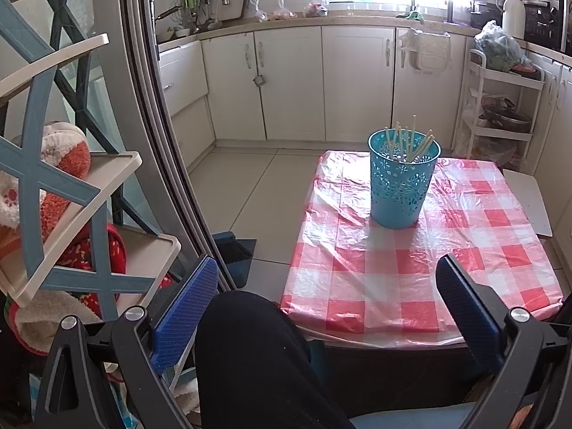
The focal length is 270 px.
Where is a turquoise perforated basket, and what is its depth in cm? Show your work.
Position in the image: (400, 183)
Edges: (370, 176), (428, 188)
Span in the image = √((428 - 370)² + (188 - 176)²) = 59 px
Actual span ≈ 10.6 cm
Depth = focal length · actual span / span in the image = 270 · 10.6 / 59 = 48.5 cm
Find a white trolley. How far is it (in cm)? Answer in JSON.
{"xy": [497, 133], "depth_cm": 109.1}
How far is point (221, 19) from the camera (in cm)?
154.4
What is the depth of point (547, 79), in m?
0.882
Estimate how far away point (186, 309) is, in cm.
8.1
